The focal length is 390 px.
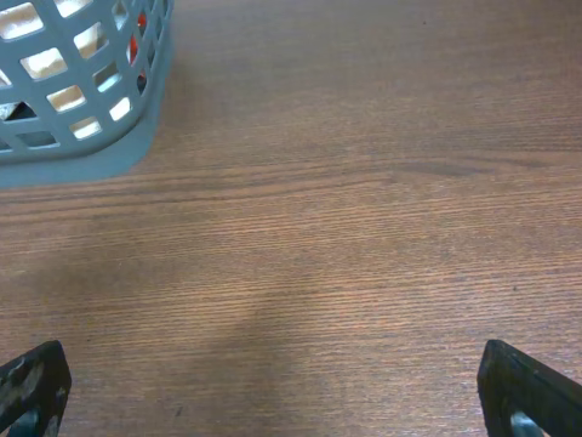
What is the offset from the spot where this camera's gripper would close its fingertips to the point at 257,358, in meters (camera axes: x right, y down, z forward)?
(-0.014, 0.037, 0.105)

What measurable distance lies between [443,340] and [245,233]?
125mm

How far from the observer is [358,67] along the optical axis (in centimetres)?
33.6

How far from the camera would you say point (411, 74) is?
32.4 centimetres

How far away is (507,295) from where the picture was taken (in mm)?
209

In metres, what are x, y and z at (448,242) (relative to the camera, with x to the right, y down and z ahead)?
(0.091, 0.014, 0.231)

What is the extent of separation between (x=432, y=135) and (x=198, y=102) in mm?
187

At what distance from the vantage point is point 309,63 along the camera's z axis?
1.133ft

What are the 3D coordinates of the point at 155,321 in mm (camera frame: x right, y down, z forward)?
(-75, 57, 215)

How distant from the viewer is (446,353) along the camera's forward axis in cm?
19.4

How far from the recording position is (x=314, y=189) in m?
0.261

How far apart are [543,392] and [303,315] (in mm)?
148

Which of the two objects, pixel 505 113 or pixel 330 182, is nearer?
pixel 330 182

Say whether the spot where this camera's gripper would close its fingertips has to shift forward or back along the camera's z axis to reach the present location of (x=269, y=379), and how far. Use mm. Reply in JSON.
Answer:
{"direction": "forward", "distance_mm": 98}

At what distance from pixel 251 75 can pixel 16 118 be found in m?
0.183

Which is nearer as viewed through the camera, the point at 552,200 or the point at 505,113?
the point at 552,200

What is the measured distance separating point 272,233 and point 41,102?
0.149 m

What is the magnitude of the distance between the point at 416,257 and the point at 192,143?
0.181m

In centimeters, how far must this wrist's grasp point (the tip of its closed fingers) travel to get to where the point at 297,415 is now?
10.5

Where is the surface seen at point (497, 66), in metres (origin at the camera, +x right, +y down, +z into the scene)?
(0.168, -0.124, 0.322)

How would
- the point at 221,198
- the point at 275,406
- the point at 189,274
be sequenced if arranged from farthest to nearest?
the point at 221,198
the point at 189,274
the point at 275,406

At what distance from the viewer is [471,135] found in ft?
0.916

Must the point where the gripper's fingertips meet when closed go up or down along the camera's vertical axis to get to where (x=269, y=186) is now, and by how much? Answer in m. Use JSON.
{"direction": "up", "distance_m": 0.056}

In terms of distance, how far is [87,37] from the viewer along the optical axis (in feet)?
0.685

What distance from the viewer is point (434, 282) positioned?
0.710 ft

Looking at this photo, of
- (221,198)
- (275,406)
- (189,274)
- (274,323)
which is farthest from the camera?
(221,198)
